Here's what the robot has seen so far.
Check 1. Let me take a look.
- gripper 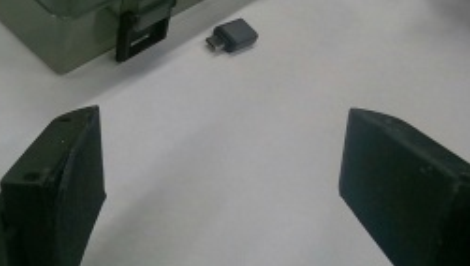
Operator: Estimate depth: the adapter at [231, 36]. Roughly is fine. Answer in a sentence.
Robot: That's 20 cm.
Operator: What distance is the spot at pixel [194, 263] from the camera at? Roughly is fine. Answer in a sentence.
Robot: It's 13 cm away.
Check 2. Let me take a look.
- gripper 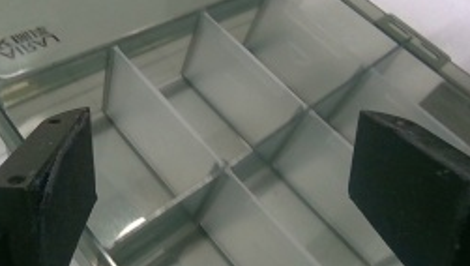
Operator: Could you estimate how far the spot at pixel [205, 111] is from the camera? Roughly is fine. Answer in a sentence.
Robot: I'd estimate 20 cm.
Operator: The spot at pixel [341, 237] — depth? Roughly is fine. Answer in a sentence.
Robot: I'd say 18 cm.
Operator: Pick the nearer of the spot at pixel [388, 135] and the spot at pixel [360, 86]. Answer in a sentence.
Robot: The spot at pixel [388, 135] is nearer.
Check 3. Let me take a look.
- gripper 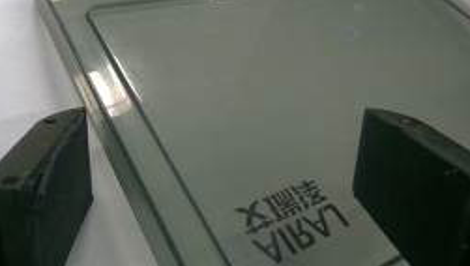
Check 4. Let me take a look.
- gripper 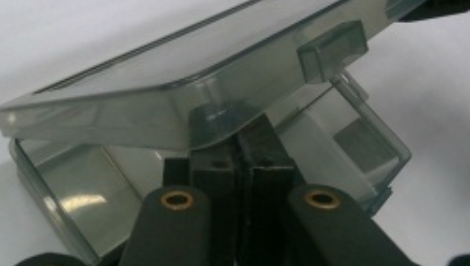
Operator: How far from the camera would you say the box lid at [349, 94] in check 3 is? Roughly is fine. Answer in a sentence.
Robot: Its depth is about 15 cm.
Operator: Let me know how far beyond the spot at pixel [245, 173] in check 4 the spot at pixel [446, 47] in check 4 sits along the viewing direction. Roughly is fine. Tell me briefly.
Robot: By about 36 cm.
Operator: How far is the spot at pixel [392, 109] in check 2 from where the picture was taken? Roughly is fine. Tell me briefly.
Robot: 20 cm, roughly.
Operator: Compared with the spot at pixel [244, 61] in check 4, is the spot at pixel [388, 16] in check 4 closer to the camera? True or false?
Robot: false
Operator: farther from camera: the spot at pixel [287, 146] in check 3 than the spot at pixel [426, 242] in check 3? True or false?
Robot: true
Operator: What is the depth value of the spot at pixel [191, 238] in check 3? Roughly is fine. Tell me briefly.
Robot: Roughly 9 cm.
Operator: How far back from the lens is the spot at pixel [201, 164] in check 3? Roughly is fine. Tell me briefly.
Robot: Around 10 cm.
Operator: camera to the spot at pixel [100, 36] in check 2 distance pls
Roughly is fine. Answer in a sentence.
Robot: Its depth is about 21 cm.
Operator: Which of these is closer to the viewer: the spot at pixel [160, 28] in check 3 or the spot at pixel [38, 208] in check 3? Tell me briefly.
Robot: The spot at pixel [38, 208] in check 3, I think.
